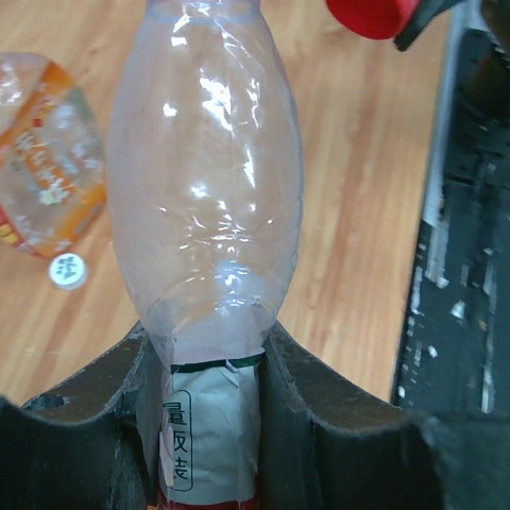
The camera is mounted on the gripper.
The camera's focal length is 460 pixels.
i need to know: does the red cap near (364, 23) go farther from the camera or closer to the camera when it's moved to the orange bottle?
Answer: farther
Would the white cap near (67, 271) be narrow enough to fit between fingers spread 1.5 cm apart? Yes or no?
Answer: no
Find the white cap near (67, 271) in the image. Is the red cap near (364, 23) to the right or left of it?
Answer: right
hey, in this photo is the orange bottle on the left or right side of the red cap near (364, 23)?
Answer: left
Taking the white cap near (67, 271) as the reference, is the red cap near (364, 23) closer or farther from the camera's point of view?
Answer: closer
